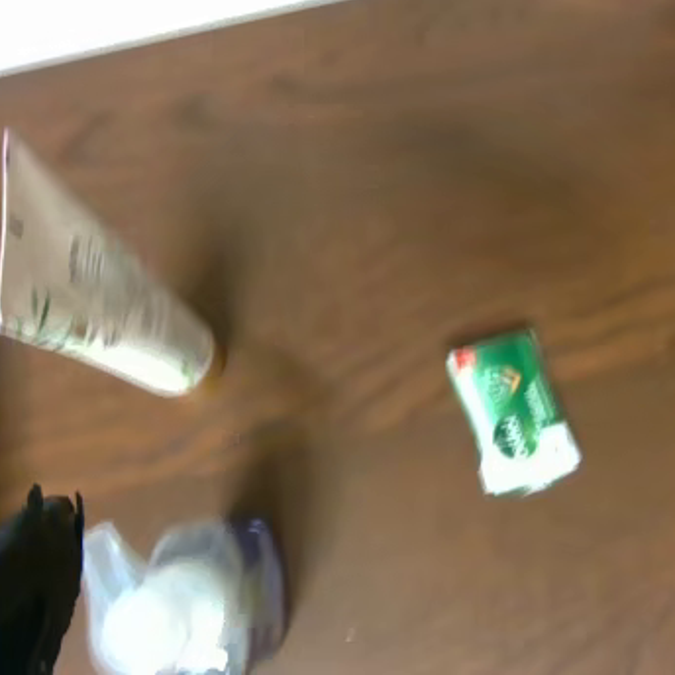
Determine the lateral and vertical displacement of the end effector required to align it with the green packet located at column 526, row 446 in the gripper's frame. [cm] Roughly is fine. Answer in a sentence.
To line the gripper up with the green packet located at column 526, row 446 in its own frame, it should move 8 centimeters to the right and 15 centimeters down.
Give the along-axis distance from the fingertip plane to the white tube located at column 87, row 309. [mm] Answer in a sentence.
The remaining forward travel before the fingers are even with the white tube located at column 87, row 309 is 170 millimeters.
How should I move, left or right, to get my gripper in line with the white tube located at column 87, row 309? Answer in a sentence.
To line up with the white tube located at column 87, row 309, the gripper must shift left.
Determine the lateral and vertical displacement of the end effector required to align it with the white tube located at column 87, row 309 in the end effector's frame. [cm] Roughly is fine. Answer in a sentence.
Aligning the claw with the white tube located at column 87, row 309 in the gripper's frame takes 13 centimeters to the left and 4 centimeters down.
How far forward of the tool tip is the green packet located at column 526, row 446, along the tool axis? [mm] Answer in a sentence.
The gripper's remaining advance to be level with the green packet located at column 526, row 446 is 238 millimeters.
